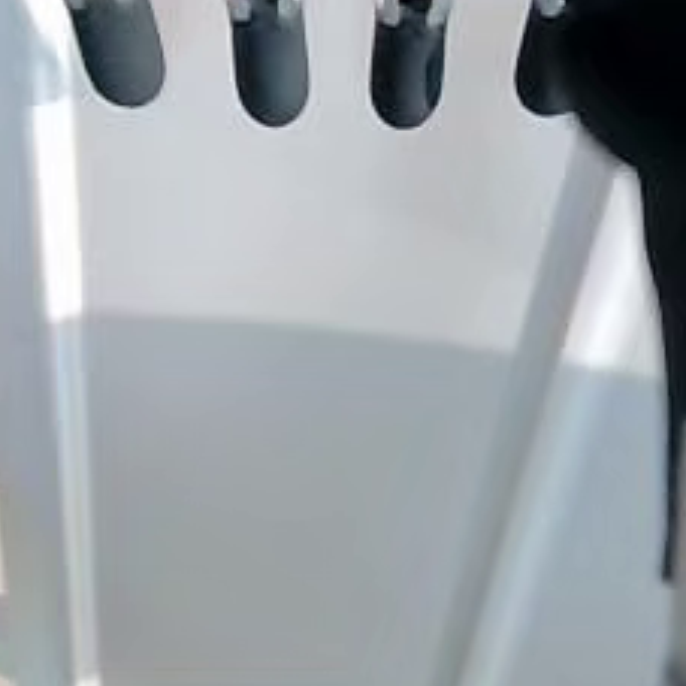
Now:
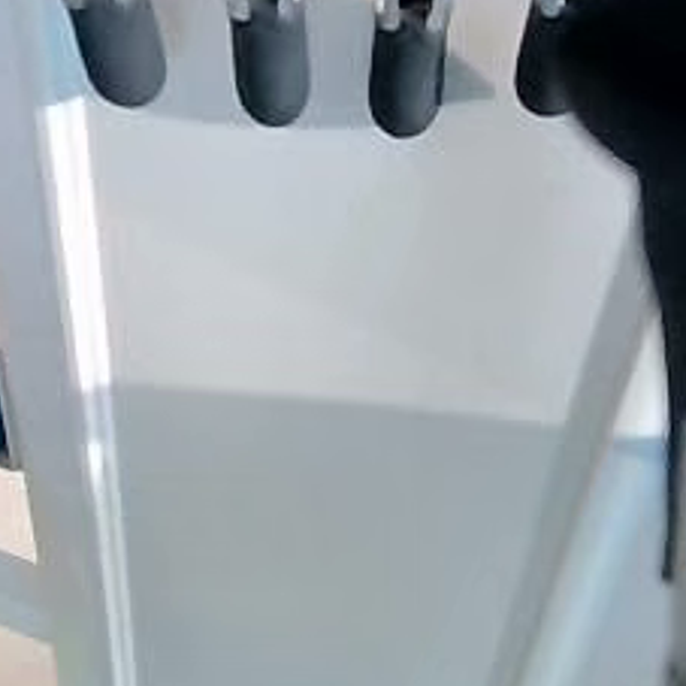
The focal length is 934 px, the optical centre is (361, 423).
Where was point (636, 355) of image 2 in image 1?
[585, 328]
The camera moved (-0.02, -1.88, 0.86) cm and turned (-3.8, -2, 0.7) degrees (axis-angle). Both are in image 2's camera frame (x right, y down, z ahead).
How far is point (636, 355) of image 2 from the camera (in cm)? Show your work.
In image 1: (585, 328)
Lens distortion: small
With the camera's turn undone = (585, 328) rotated by (3.8, 2, -0.7) degrees = (620, 261)
Parallax in y = 261 − 355 = -94 px
Pixels from centre = 261 − 423 = -162 px
Depth = (focal length × move down − pixels from centre × move ahead) / parallax = (934 × (-1.88) − (-162) × 0.86) / (-94) = (-1755.92 − (-139.32)) / (-94) = -1616.6 / (-94) = 17.2 cm
